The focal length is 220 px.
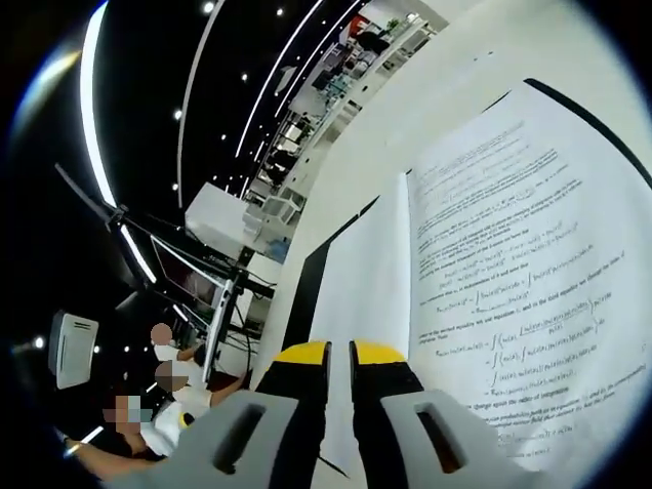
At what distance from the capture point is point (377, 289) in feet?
0.62

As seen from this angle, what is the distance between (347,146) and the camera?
660 mm

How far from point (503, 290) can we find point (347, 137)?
78.5 centimetres

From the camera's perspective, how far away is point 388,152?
337 millimetres

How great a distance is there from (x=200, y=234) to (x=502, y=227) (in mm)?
5080

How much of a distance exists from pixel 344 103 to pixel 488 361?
258.9 cm

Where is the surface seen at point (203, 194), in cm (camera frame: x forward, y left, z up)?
(417.8, 273.4, 112.4)

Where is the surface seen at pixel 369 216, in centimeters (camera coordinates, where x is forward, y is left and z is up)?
(28.0, -5.7, 3.7)

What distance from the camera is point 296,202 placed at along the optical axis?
322.4 centimetres

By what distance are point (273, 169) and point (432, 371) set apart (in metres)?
5.39

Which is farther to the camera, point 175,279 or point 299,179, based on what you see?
point 299,179

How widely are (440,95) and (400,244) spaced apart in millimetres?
273

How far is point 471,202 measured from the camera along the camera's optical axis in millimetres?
127

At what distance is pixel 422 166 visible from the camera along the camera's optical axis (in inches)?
7.87

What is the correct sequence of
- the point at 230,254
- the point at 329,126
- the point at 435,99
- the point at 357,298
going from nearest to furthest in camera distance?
the point at 357,298 < the point at 435,99 < the point at 329,126 < the point at 230,254

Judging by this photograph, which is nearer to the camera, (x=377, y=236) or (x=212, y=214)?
(x=377, y=236)

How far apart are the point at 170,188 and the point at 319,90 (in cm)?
425.3

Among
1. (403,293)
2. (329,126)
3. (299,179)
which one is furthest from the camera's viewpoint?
(299,179)

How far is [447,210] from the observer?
0.479 ft

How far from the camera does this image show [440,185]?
16.4 cm

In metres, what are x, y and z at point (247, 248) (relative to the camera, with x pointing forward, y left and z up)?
(4.195, 1.593, -0.079)

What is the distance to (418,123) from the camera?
27.9 centimetres

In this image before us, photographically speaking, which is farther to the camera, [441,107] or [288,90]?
[288,90]
